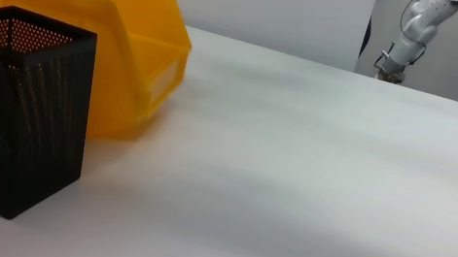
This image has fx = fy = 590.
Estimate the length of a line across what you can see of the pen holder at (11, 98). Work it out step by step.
Real size ~ 14.5 cm
Edges: (13, 7), (13, 217)
Apparent size = 217 - 7 = 210 px
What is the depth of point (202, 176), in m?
0.476
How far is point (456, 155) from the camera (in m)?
0.632
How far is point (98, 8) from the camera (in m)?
0.441
